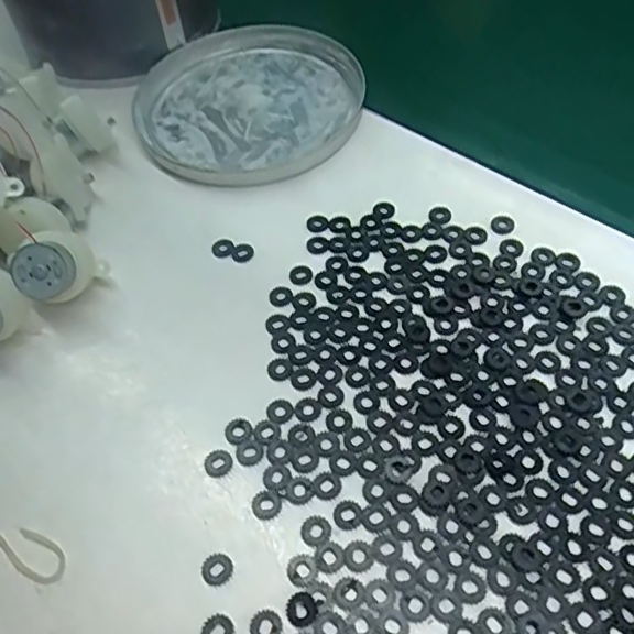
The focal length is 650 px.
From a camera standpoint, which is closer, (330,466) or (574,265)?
(330,466)

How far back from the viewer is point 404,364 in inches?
10.74

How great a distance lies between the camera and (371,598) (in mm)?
218

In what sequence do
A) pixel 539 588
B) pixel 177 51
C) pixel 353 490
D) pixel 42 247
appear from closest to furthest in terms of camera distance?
pixel 539 588, pixel 353 490, pixel 42 247, pixel 177 51

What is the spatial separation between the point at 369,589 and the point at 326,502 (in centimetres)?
3.3

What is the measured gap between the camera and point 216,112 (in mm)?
386

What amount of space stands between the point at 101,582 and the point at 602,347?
0.212 meters

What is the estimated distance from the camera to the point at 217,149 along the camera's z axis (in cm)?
36.4

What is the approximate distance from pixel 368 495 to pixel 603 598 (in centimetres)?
8.3

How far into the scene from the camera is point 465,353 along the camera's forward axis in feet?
0.890

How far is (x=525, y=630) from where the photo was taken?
20.8 cm

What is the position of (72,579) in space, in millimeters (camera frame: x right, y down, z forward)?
(-86, 92, 229)

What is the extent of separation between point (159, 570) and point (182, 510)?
2.2 centimetres

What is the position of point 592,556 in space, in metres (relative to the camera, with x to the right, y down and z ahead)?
(0.093, 0.081, 0.222)

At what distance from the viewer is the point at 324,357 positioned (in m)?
0.275

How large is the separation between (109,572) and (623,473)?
0.613 ft

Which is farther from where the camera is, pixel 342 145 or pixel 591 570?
pixel 342 145

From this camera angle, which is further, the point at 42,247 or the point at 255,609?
the point at 42,247

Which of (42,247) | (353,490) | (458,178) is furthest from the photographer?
(458,178)

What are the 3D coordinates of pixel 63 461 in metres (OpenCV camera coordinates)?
(-0.097, 0.056, 0.251)

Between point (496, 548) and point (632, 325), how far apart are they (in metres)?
0.115

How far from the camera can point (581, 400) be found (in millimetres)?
255

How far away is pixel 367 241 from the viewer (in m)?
0.315
